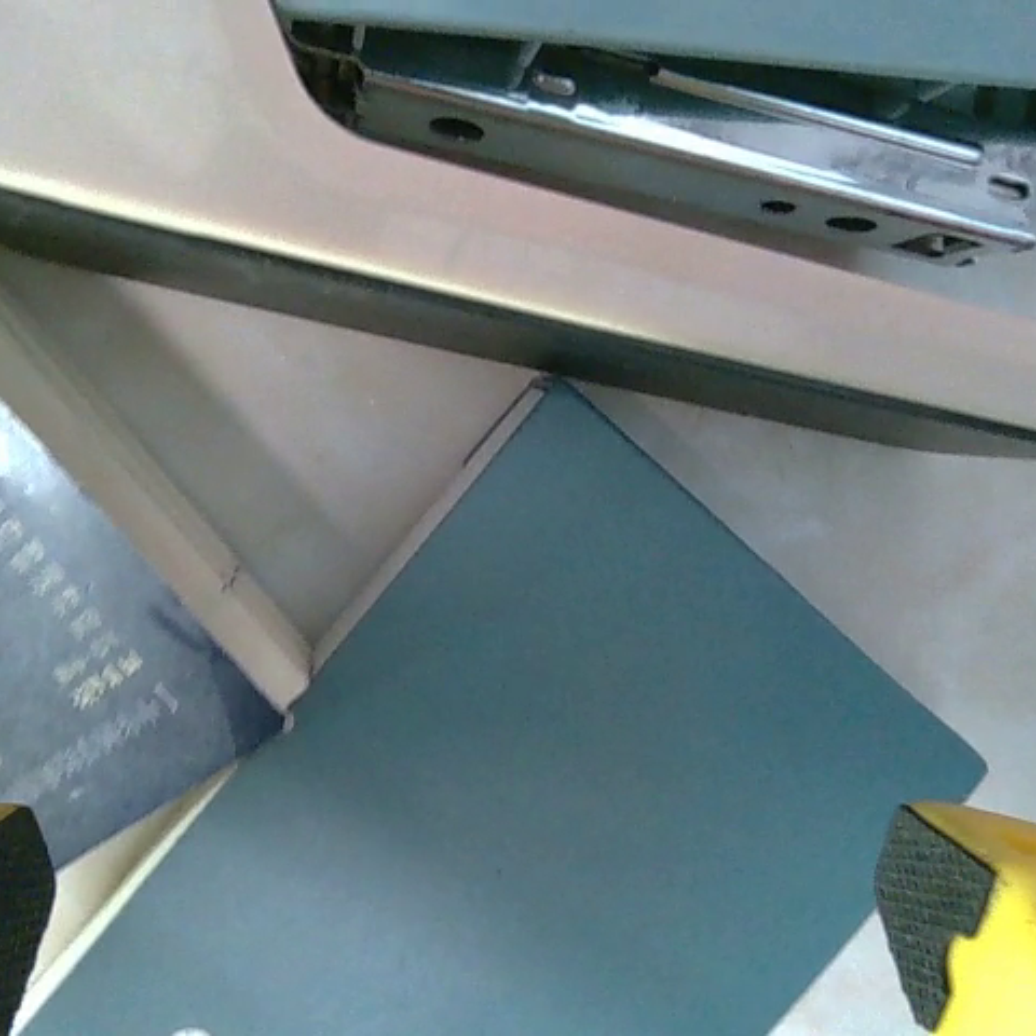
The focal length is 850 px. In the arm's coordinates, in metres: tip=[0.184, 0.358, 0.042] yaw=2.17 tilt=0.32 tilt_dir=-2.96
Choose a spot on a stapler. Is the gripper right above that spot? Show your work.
Stapler: at (678, 119)
Going straight down, the gripper lands at: (444, 762)
Gap right in the picture ≈ 0.026 m
Gap up in the picture ≈ 0.080 m
Picture right, in the arm's axes = (cos(yaw), sin(yaw)) = (cos(2.17), sin(2.17)) = (-0.564, 0.826)
Picture up, in the arm's axes = (-sin(yaw), cos(yaw)) = (-0.826, -0.564)
Move = gap right × picture right + gap up × picture up = 0.026 × (-0.564, 0.826) + 0.080 × (-0.826, -0.564) = (-0.081, -0.024) m
New position = tip + move = (0.184, 0.358) + (-0.081, -0.024) = (0.103, 0.334) m
Length of the move = √((-0.081)² + (-0.024)²) = 0.084 m
Lined up (within 0.02 m)? 0.084 ≥ 0.02, so no
